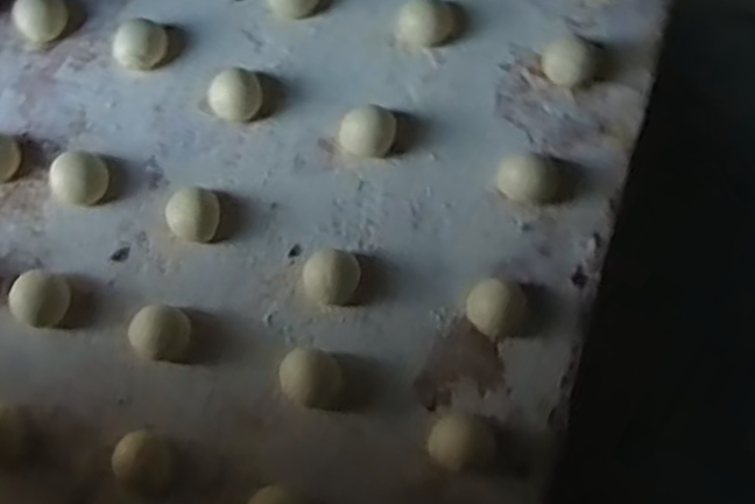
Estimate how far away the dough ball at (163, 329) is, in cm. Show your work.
Opposite edges: (127, 332), (192, 332)
Real size ≈ 3.8 cm
Size in pixels = 192 − 127 = 65 px
Focal length ≈ 820 px
Depth = focal length × real size / size in pixels = 820 × 3.8 / 65 = 47.9 cm
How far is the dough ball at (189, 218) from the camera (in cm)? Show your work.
Opposite edges: (193, 186), (193, 242)
Real size ≈ 3.5 cm
Size in pixels = 242 − 186 = 56 px
Depth = focal length × real size / size in pixels = 820 × 3.5 / 56 = 51.2 cm
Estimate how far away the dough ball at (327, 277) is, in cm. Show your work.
Opposite edges: (301, 277), (360, 277)
Real size ≈ 3.6 cm
Size in pixels = 360 − 301 = 59 px
Depth = focal length × real size / size in pixels = 820 × 3.6 / 59 = 50.0 cm
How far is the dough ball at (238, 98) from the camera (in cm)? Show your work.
Opposite edges: (206, 95), (263, 95)
Real size ≈ 3.6 cm
Size in pixels = 263 − 206 = 57 px
Depth = focal length × real size / size in pixels = 820 × 3.6 / 57 = 51.8 cm
